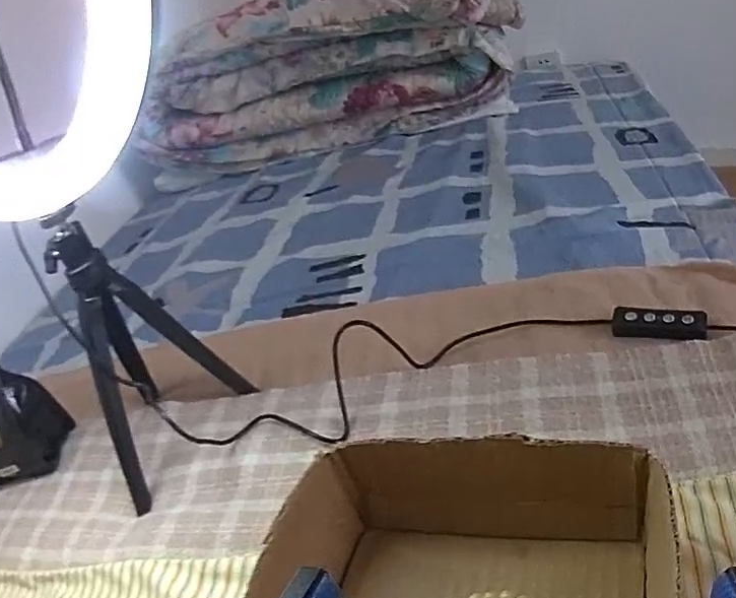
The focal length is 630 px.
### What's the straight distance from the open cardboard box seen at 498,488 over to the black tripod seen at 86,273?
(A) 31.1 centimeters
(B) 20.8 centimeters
(A)

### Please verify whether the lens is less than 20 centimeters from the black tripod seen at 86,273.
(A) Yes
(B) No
(B)

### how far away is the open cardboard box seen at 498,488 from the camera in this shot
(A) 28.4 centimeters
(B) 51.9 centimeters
(A)

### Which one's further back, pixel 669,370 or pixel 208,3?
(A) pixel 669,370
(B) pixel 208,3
(B)

